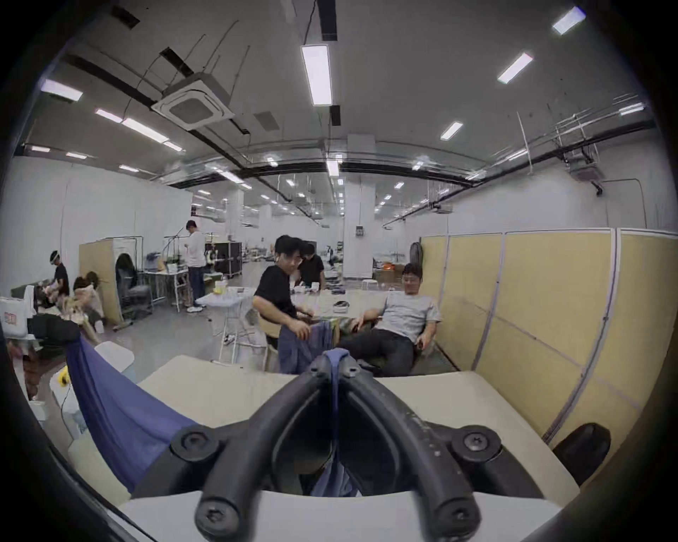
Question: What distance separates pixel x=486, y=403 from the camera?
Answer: Estimated at 27.1 in.

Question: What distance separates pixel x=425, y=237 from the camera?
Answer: Estimated at 116.9 in.

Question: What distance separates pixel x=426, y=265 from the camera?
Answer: Estimated at 113.0 in.

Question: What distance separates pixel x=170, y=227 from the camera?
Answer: Estimated at 173.6 in.

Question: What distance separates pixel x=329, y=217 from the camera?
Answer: Estimated at 290.8 in.

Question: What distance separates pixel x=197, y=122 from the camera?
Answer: Estimated at 83.6 in.

